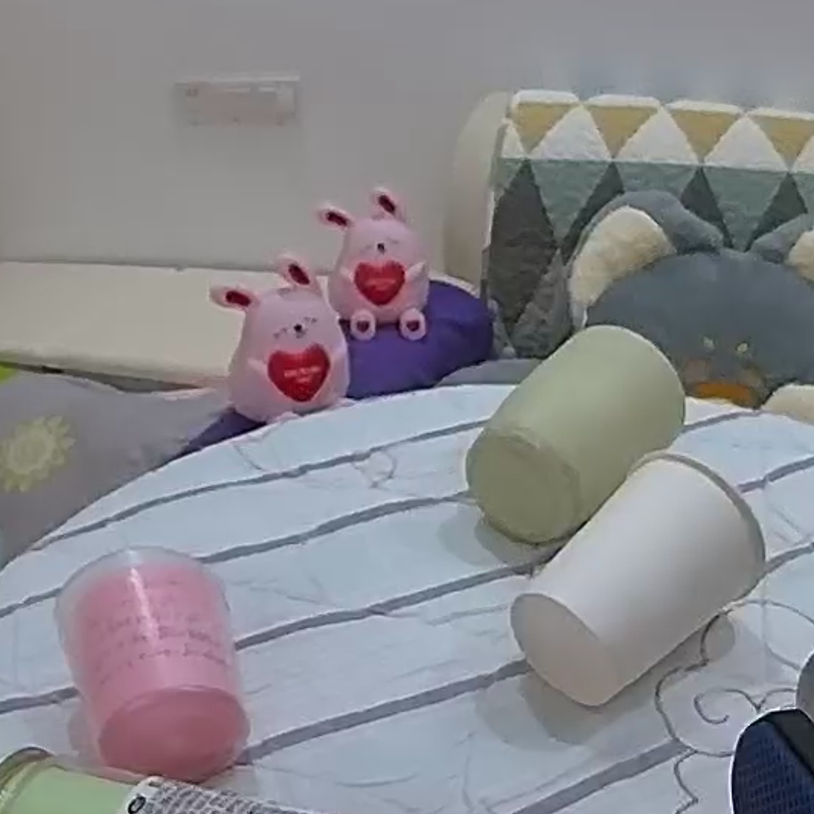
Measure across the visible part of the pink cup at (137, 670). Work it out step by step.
Physical size ≈ 5.7 cm
Edge pixels: (76, 683), (233, 651)
Size in pixels = √((233 - 76)² + (683 - 651)²) = 160 px
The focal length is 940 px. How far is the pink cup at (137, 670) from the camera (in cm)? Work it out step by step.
Depth = focal length × physical size / size in pixels = 940 × 5.7 / 160 = 33.5 cm
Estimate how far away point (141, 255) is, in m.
1.72
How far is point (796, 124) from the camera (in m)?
1.03
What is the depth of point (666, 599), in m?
0.33
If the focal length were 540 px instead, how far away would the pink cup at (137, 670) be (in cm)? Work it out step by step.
Depth = focal length × physical size / size in pixels = 540 × 5.7 / 160 = 19.2 cm
